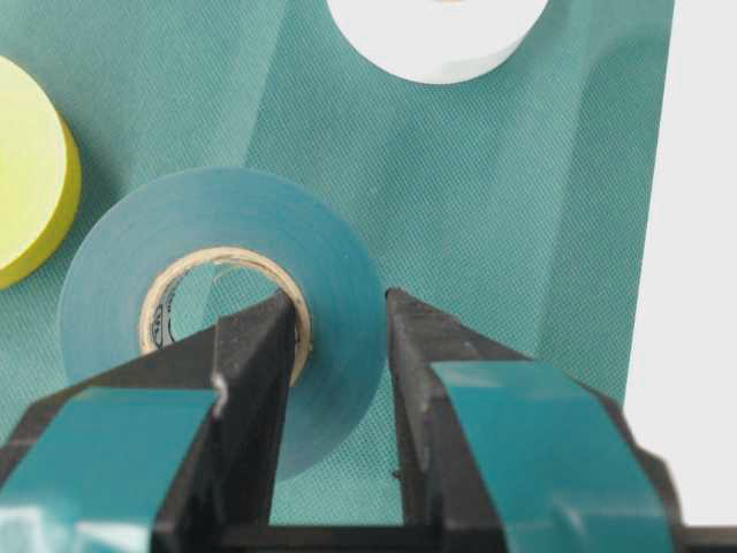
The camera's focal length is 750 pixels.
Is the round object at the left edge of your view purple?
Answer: No, it's yellow.
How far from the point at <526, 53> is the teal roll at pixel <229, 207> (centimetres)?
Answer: ~14.6 centimetres
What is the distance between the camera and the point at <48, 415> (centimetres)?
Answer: 8.3 centimetres or so.
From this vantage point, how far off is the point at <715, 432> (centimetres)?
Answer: Maybe 24.6 centimetres.
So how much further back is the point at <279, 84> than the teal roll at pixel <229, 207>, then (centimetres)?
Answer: Something like 8.4 centimetres.
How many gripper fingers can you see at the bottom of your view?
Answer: Two gripper fingers.
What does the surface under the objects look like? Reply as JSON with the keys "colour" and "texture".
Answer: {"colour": "teal green", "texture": "fine woven fabric"}
